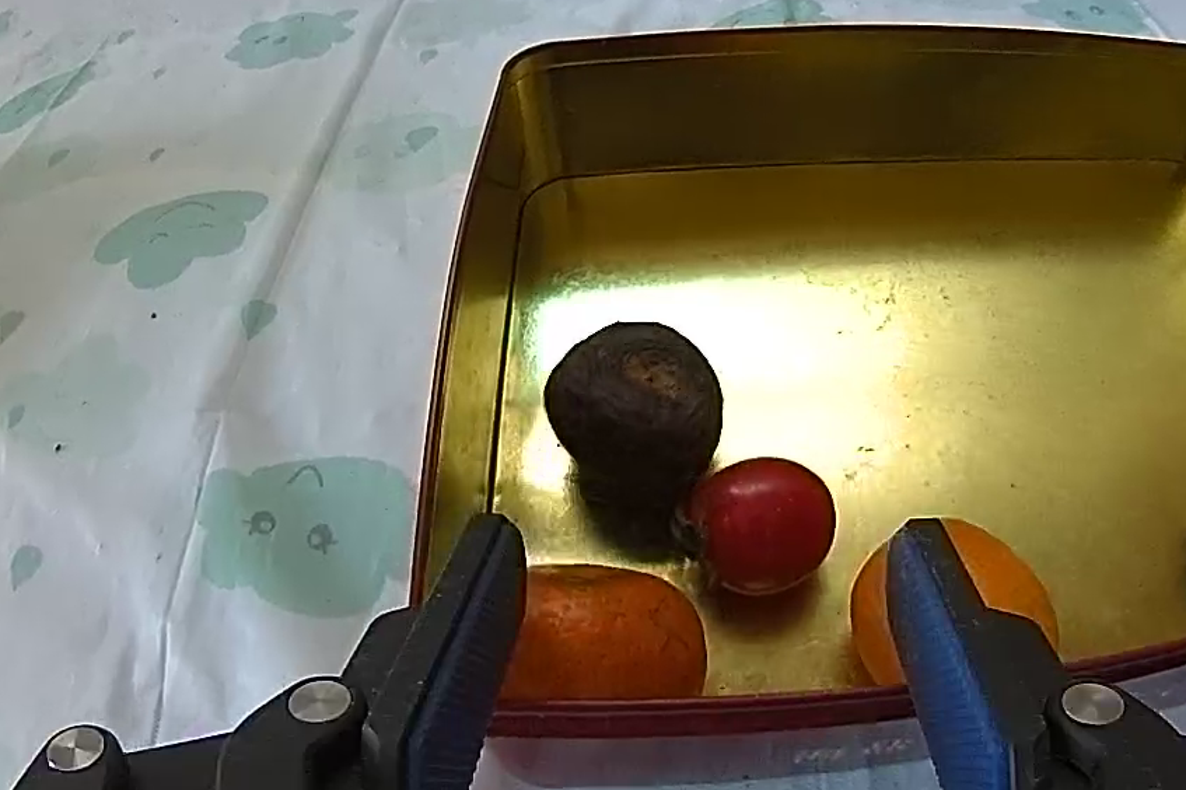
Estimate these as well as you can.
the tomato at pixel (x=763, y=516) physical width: 1.1 inches
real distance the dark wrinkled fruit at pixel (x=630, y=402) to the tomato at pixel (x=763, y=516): 1.4 inches
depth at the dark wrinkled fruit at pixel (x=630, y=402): 6.9 inches
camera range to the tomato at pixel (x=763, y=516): 6.3 inches
